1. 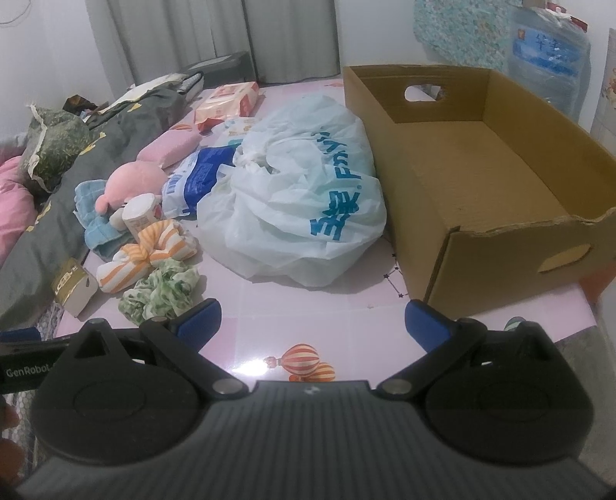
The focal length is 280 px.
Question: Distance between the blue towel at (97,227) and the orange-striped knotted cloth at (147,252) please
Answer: roughly 10.7 centimetres

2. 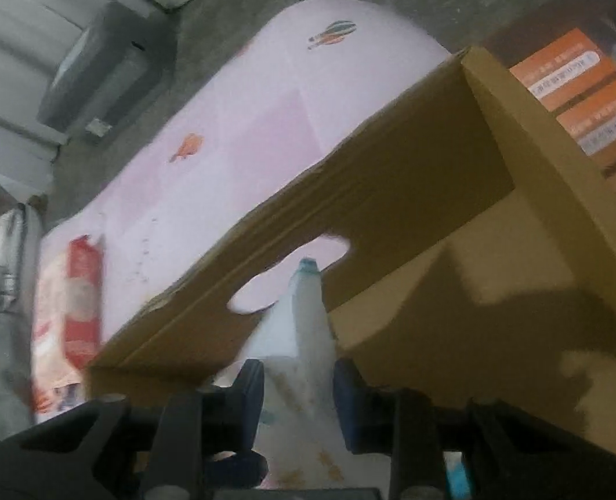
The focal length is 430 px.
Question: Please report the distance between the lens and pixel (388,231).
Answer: Looks like 23.2 centimetres.

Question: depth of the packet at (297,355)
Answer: The depth is 13.1 centimetres.

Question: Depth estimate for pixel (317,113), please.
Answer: Pixel (317,113) sits about 37.3 centimetres away.

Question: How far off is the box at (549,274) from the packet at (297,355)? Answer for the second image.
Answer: That's roughly 15.7 centimetres.

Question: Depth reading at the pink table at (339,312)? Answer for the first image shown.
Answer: About 25.7 centimetres from the camera.

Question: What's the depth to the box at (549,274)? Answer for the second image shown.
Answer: I'd estimate 21.0 centimetres.

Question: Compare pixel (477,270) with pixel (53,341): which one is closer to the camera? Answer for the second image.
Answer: It's pixel (477,270).

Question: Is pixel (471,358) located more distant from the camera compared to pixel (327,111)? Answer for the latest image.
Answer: Nope.

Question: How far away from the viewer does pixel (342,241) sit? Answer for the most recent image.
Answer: It's roughly 24.5 centimetres from the lens.

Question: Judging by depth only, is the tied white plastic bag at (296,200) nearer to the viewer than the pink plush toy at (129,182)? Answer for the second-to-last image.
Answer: Yep.

